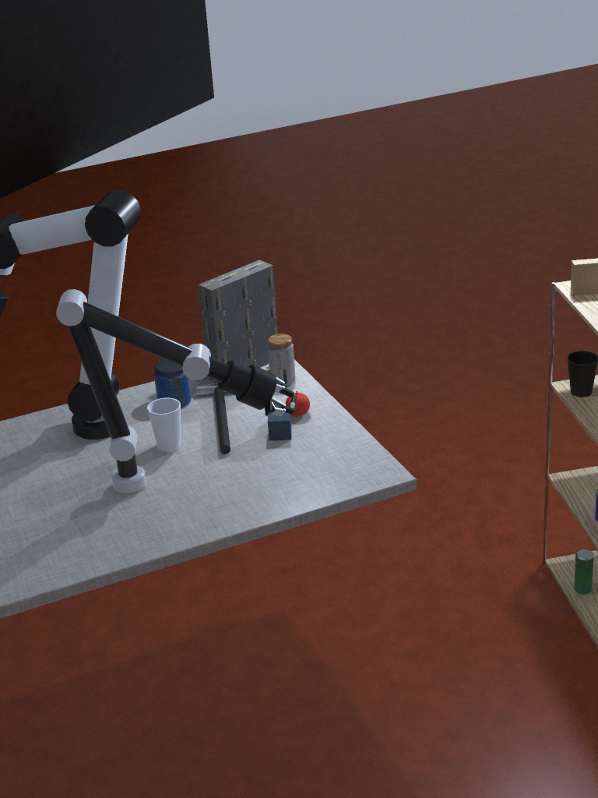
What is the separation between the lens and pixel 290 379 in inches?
135.07

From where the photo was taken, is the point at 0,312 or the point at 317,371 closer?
the point at 0,312

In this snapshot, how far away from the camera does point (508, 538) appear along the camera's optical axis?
436.2cm

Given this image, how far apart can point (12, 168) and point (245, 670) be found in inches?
170.92

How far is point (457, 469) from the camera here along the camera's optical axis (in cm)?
474.0

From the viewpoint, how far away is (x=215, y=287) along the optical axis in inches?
131.68

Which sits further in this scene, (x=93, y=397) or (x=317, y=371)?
(x=317, y=371)

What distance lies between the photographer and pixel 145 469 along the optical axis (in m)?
3.134

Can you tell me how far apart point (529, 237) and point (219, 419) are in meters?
3.574

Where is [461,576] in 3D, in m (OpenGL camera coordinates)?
(0.505, -0.552, -4.205)

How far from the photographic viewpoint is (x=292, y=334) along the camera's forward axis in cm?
573.9

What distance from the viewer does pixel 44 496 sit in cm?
305.9

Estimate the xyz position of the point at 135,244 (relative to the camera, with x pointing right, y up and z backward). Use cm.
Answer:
(-81.2, 76.9, -672.1)

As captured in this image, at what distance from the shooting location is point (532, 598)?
4.089m

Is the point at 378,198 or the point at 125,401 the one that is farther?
the point at 378,198

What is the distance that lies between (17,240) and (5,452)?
0.514 m

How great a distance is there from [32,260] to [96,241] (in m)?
3.734
